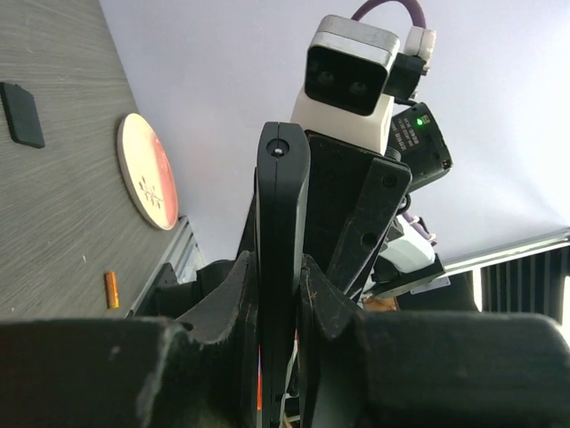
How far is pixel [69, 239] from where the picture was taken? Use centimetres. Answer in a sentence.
Pixel [69, 239] appears at a camera distance of 36.5 centimeters.
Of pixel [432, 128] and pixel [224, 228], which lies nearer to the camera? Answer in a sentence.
For pixel [432, 128] versus pixel [224, 228], closer to the camera is pixel [432, 128].
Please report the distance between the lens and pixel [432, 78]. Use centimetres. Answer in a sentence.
Pixel [432, 78] has a depth from the camera of 73.7 centimeters.
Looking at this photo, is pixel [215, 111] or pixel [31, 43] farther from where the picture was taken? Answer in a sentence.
Between pixel [31, 43] and pixel [215, 111], the one that lies farther from the camera is pixel [215, 111].
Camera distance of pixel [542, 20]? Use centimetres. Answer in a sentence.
The distance between the lens and pixel [542, 20] is 71.2 centimeters.
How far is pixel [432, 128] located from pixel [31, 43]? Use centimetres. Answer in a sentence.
A string stretched from pixel [432, 128] to pixel [31, 43] would measure 42.8 centimeters.
